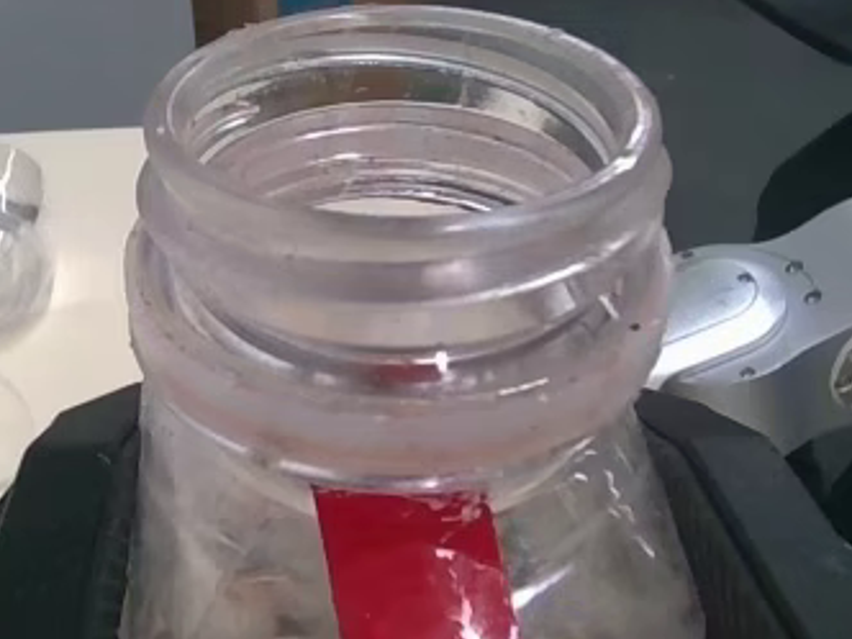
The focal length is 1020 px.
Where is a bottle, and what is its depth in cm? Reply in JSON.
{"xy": [414, 627], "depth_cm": 6.5}
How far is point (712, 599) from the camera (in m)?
0.070
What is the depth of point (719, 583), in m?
0.069
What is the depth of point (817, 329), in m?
0.257
